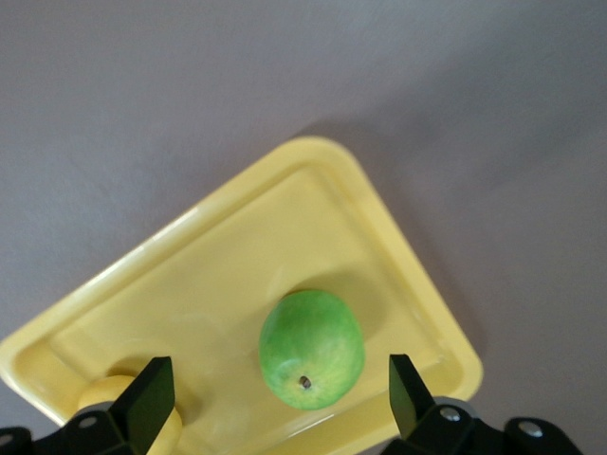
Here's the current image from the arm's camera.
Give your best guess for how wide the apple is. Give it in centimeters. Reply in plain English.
Maybe 7.7 centimetres.
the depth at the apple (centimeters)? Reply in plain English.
Around 25.0 centimetres.
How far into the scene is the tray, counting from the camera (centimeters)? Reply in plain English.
Estimated at 25.3 centimetres.
